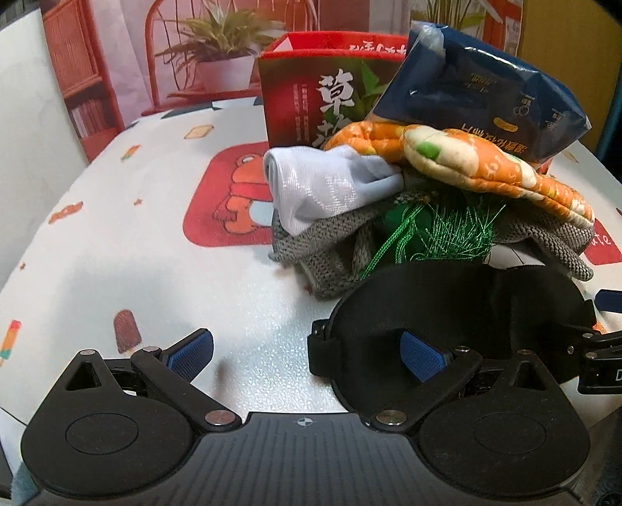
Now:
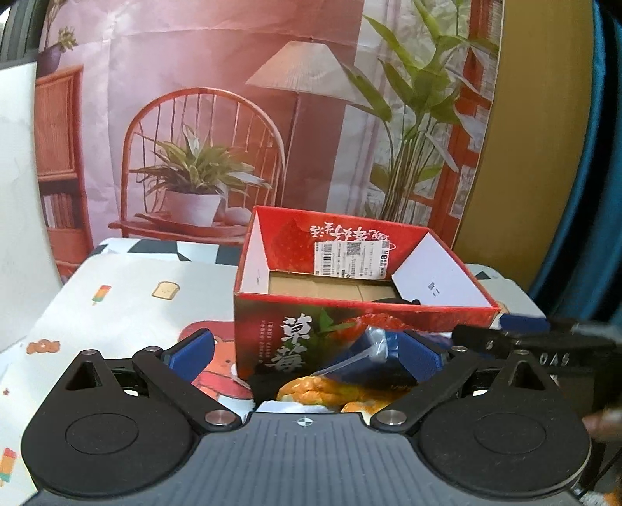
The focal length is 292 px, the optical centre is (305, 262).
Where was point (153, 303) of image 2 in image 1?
[185, 143]
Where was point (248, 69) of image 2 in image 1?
out of view
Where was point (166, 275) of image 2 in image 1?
[199, 122]
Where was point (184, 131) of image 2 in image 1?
[205, 4]
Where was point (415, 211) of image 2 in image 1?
hidden
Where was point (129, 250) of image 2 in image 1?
[161, 118]
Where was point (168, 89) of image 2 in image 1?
out of view
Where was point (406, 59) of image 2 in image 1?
out of view
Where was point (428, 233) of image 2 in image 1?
hidden
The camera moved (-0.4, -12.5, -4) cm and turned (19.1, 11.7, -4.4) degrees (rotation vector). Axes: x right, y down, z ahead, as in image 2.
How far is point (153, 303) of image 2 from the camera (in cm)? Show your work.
Match in image 1: (185, 143)
Lens distortion: too large to triangulate
Depth by eye ≈ 40.2 cm
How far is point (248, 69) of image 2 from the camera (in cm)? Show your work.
Match in image 1: out of view, so can't triangulate
Depth by eye ≈ 51.6 cm
